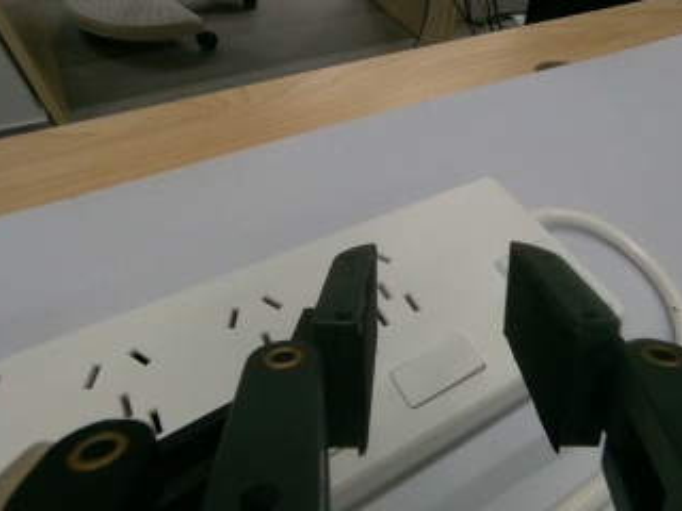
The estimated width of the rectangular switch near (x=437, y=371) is 0.5 inches.
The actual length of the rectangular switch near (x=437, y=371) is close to 1.2 inches.
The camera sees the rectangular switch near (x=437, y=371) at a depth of 5.9 inches.
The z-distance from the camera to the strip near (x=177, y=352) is 5.8 inches.
